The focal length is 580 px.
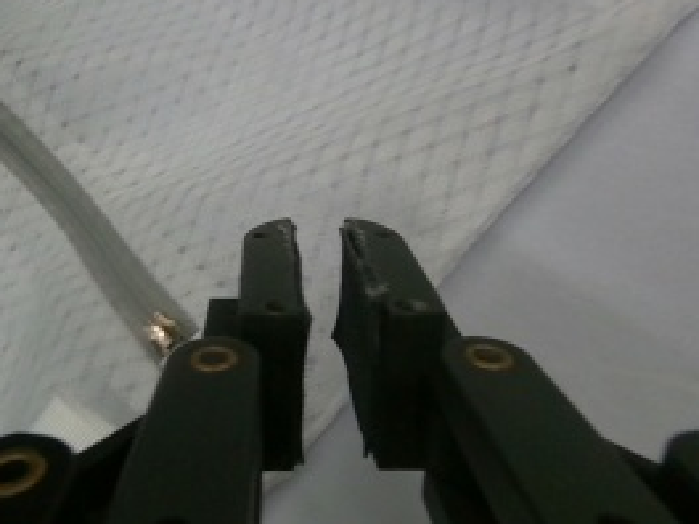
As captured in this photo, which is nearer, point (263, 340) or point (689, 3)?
point (263, 340)

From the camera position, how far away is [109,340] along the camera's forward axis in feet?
0.464

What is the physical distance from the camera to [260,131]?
16.1 cm

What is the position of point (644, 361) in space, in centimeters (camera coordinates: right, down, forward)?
(5.8, 2.0, 12.1)

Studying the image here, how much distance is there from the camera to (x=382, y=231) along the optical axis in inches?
3.71

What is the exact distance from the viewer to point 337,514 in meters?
0.119

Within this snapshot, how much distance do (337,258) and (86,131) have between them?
98 mm

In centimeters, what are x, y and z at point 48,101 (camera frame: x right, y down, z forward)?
(-9.9, -5.3, 17.9)

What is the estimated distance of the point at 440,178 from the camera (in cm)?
14.4

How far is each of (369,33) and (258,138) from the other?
1.79 inches

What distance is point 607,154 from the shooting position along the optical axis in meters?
0.140

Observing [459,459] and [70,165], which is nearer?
[459,459]

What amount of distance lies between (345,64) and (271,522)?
0.121 metres

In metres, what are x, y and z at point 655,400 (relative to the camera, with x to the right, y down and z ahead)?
(0.058, 0.027, 0.118)

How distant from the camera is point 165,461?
0.053m

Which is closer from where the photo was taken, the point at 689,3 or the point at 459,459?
the point at 459,459

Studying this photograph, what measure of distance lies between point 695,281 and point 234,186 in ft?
0.356

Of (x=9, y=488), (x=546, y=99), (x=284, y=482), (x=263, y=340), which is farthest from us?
(x=546, y=99)

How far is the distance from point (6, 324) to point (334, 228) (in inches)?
3.74

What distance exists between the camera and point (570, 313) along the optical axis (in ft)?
0.418

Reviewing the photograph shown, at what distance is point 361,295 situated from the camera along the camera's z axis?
3.20 inches

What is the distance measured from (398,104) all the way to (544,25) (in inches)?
1.68

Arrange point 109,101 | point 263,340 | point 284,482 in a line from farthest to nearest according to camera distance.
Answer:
1. point 109,101
2. point 284,482
3. point 263,340
